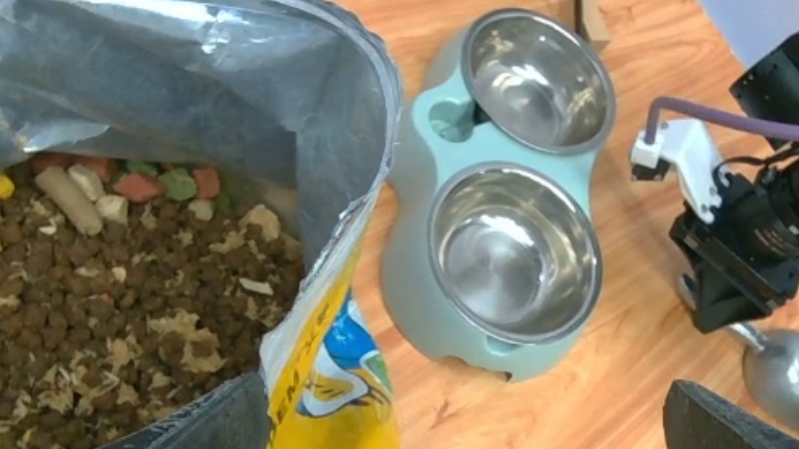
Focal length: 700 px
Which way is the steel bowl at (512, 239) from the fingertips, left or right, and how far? 3.2 centimeters right.
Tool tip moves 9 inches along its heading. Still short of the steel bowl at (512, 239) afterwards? Yes
